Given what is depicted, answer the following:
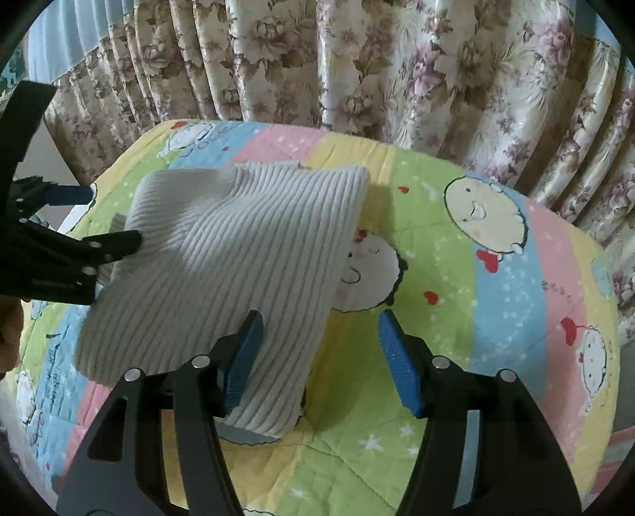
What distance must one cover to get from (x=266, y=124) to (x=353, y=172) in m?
0.251

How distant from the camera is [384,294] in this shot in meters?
0.210

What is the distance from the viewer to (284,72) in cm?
48.7

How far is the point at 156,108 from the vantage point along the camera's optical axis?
1.858 feet

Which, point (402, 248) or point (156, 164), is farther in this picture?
point (156, 164)

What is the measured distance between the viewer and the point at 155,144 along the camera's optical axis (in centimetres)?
38.0

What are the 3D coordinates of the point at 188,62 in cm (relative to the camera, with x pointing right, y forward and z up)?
(-37.4, 47.0, 55.9)

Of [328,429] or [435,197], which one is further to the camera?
[435,197]

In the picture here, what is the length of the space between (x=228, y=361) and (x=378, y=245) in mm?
192

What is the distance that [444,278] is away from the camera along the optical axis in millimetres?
217

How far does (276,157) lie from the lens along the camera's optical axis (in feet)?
1.061

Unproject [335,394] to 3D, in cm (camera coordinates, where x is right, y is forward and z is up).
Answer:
(1.4, 16.3, -10.6)

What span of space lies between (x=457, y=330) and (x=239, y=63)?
2.085ft

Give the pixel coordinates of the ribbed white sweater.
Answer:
(222, 246)

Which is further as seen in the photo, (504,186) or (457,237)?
(504,186)

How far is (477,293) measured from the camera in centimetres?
20.6

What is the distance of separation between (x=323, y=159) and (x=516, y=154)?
408mm

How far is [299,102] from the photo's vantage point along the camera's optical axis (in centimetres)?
58.0
